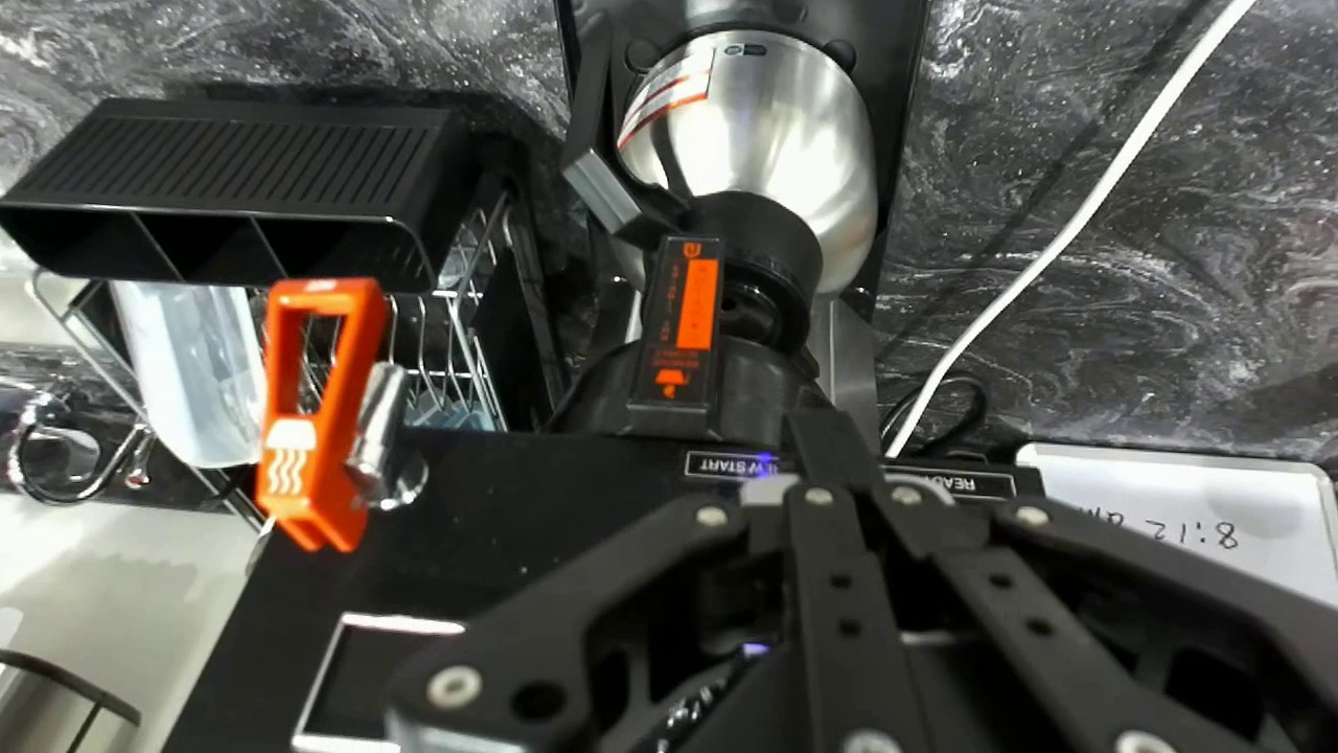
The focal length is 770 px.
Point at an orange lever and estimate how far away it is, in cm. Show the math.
Position in the image: (304, 484)
Endpoints: (312, 550), (328, 279)
Apparent size = √((328 - 312)² + (550 - 279)²) = 271 px
Real size ≈ 6.8 cm
Distance = focal length · real size / apparent size = 770 · 6.8 / 271 = 19.3 cm
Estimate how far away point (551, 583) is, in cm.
10.3
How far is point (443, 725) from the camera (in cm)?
8.0
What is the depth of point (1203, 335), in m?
0.632
